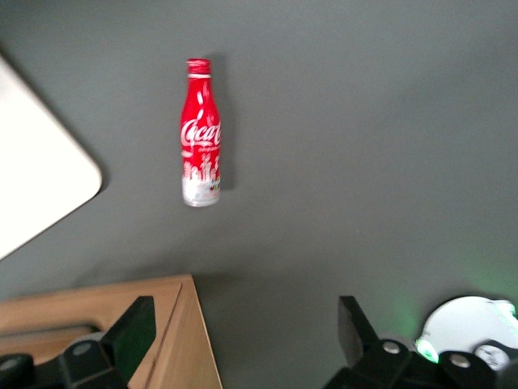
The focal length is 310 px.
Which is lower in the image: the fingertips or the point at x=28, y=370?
the point at x=28, y=370

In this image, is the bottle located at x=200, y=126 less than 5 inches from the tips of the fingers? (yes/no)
no

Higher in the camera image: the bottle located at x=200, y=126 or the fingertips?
the bottle located at x=200, y=126

